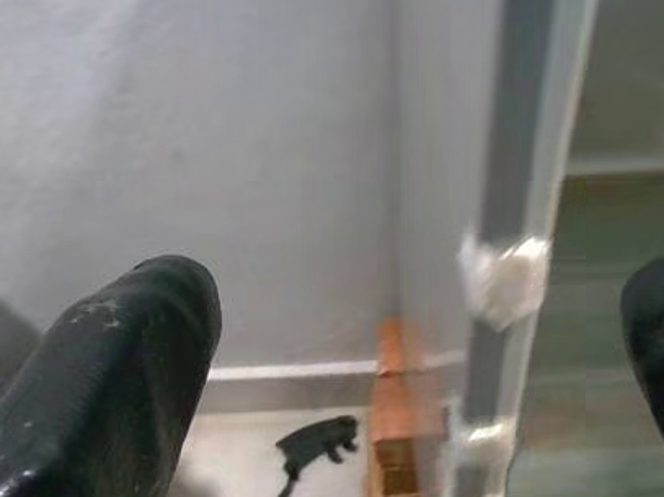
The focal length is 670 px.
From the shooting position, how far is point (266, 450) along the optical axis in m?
0.952

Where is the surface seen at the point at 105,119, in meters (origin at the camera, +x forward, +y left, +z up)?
(0.714, 0.235, 0.134)

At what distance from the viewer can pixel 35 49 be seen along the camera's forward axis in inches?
26.33

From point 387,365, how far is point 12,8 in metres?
0.545

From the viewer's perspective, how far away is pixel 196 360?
0.091 m

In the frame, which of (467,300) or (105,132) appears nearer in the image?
(467,300)

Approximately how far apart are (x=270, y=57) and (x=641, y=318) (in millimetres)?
617

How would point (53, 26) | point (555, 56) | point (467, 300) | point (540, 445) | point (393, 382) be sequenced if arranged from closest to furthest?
point (555, 56) → point (467, 300) → point (540, 445) → point (53, 26) → point (393, 382)

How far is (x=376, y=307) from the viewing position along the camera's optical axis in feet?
2.881

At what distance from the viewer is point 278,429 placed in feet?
3.198

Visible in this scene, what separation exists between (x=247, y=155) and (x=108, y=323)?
677 mm

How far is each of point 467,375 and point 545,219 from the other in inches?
4.22

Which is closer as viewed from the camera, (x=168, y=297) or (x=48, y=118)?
(x=168, y=297)

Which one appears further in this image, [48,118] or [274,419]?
[274,419]

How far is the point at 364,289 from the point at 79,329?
2.599ft

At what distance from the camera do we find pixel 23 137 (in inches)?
28.64

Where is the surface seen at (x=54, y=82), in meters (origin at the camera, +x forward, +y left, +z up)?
(0.689, 0.276, 0.166)

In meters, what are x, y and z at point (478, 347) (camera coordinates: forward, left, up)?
(0.302, -0.068, -0.046)

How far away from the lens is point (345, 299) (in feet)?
2.859

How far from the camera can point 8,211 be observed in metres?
0.787

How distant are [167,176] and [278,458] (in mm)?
432

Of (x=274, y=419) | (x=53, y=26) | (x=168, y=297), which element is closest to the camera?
(x=168, y=297)

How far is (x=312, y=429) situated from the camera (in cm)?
96.7
